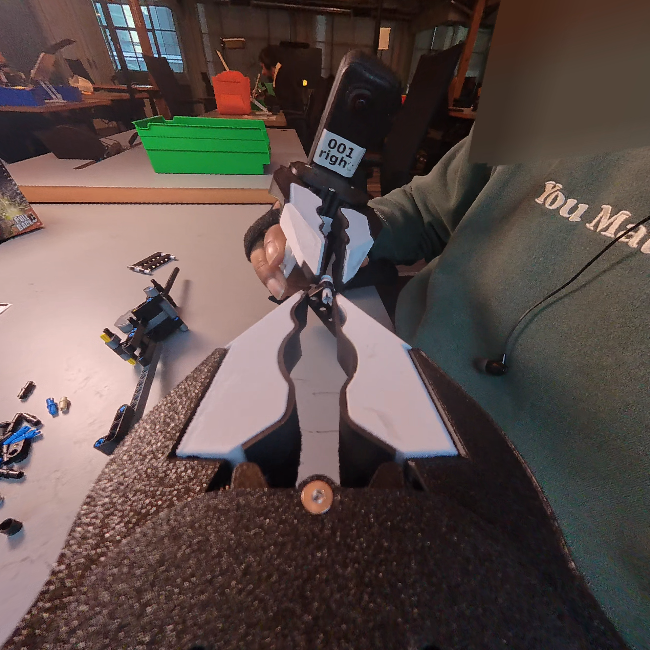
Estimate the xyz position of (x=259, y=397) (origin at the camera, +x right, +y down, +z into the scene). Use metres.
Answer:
(-0.019, 0.021, 0.078)

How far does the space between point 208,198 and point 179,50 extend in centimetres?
649.6

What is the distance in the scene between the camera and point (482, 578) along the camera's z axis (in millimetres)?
43

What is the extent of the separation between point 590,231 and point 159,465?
253 millimetres

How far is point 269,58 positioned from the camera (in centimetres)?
358.0

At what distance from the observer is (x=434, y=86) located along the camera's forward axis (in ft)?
3.031

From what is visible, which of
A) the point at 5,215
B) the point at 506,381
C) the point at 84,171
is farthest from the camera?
the point at 84,171

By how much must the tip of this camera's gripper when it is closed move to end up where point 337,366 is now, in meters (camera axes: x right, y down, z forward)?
(0.013, 0.057, 0.123)

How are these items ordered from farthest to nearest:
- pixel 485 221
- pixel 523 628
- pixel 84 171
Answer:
pixel 84 171 > pixel 485 221 > pixel 523 628

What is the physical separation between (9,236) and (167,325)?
16.37 inches

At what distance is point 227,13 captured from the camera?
4753 mm

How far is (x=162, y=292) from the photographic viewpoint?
321 mm

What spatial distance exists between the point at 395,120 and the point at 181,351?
137.9 cm

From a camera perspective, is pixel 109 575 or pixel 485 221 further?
pixel 485 221

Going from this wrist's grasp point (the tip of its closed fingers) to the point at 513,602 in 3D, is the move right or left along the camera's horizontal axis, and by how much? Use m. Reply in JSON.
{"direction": "right", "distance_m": 0.028}

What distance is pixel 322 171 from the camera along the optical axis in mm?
246

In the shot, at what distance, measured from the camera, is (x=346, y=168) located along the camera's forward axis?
0.250m

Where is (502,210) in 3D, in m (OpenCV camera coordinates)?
(0.156, -0.101, 0.240)

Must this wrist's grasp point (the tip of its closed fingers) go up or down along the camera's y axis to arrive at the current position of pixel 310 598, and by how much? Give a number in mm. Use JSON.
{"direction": "down", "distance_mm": 55}

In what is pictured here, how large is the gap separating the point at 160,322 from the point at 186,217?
14.34 inches

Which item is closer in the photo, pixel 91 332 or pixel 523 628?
pixel 523 628

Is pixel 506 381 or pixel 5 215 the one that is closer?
pixel 506 381

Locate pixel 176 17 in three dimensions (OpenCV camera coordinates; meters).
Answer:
(-2.492, -5.163, 4.578)

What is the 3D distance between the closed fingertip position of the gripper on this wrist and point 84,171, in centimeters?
84.3

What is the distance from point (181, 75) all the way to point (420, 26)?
14.155ft

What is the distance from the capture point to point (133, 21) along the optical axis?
13.591 ft

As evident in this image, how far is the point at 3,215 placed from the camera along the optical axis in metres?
0.438
